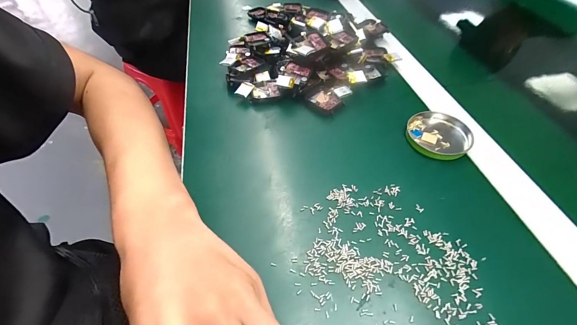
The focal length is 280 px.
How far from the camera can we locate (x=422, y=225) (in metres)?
0.245

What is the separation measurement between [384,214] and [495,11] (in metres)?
1.197

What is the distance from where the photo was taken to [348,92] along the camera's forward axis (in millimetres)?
346

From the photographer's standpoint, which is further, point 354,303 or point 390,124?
point 390,124

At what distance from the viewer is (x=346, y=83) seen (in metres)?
0.351

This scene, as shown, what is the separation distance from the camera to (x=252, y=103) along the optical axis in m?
0.361

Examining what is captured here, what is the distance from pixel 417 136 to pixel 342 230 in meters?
0.150

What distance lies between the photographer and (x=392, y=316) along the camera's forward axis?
20.0 centimetres

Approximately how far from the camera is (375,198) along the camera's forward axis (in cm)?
26.4

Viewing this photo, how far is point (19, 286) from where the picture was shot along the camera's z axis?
22.5 centimetres

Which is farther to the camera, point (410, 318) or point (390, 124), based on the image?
point (390, 124)

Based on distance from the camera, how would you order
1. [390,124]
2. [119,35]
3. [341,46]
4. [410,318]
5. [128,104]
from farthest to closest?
[119,35] > [341,46] > [390,124] > [128,104] > [410,318]

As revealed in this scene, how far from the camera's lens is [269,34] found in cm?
40.6

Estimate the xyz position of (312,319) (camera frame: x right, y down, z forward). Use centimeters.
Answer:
(1.7, 11.3, 20.1)

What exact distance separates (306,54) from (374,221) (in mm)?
224

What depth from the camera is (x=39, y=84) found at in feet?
0.780

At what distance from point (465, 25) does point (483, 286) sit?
1224 millimetres

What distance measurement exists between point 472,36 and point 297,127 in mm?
1164

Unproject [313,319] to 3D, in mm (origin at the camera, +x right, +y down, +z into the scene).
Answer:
(18, 113, 200)

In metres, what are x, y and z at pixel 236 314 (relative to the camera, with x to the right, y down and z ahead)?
(-0.027, 0.078, 0.143)

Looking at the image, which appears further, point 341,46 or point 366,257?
point 341,46

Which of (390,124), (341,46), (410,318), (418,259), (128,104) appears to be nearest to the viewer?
(410,318)

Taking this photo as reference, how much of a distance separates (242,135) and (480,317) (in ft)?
0.904
